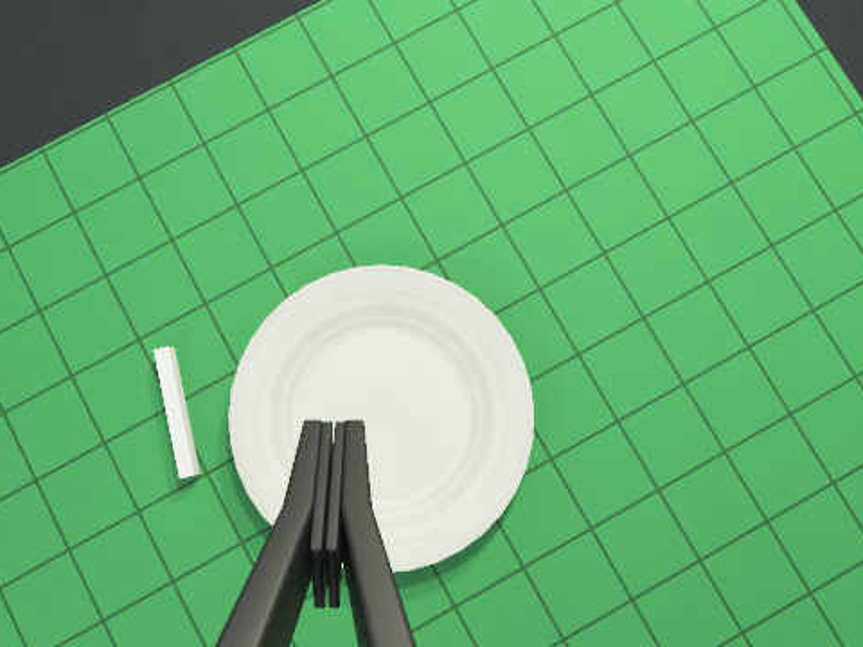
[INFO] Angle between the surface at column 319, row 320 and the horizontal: 21 deg
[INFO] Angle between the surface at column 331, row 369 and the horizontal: 0 deg
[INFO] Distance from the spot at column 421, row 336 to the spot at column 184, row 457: 182 mm
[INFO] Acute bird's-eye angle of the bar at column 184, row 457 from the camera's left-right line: 76 deg
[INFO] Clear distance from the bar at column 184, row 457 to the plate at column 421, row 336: 30 mm
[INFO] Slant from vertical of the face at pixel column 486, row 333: 69 deg
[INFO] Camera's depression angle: 82 deg
